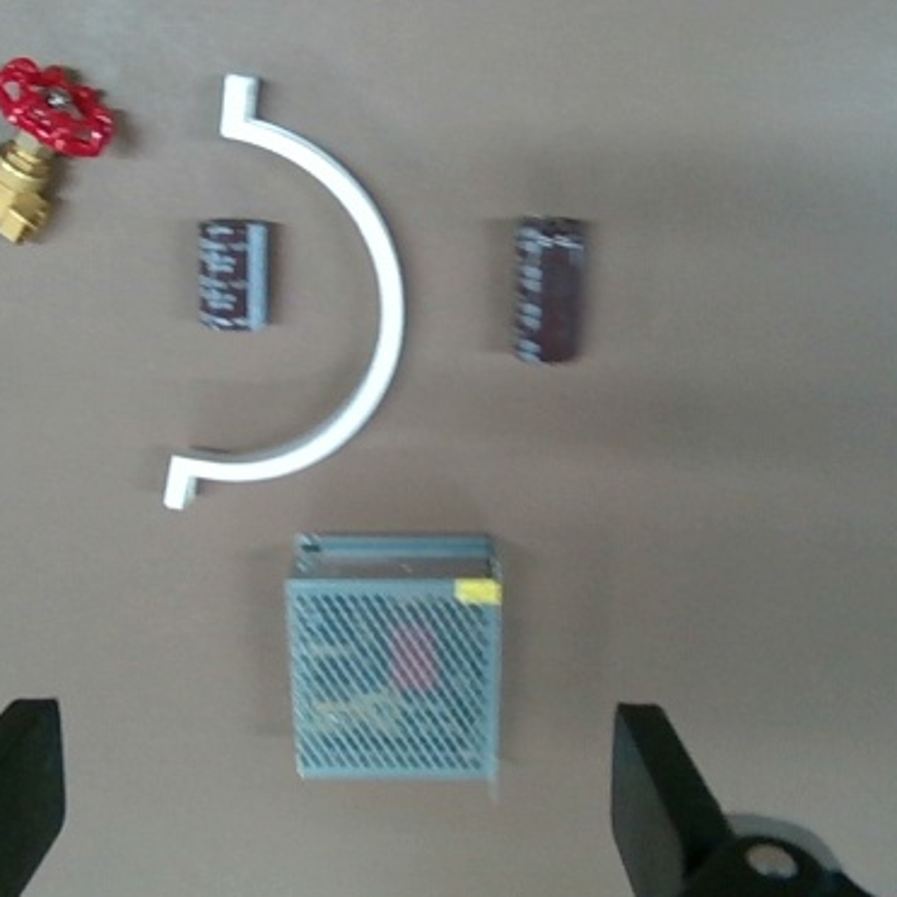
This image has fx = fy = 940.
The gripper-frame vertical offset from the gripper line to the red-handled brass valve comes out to 15.9 cm up.
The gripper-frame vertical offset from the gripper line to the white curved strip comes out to 1.8 cm up.
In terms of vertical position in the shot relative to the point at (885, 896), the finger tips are further up.
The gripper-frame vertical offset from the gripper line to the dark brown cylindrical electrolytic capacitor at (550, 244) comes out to 10.8 cm up.
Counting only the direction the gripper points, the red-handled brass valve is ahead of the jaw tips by 22.6 cm.
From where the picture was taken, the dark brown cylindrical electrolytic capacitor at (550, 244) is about 40.0 cm away.
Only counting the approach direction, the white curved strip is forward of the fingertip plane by 26.9 cm.
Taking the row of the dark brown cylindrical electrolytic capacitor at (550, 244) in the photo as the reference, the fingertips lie below it.
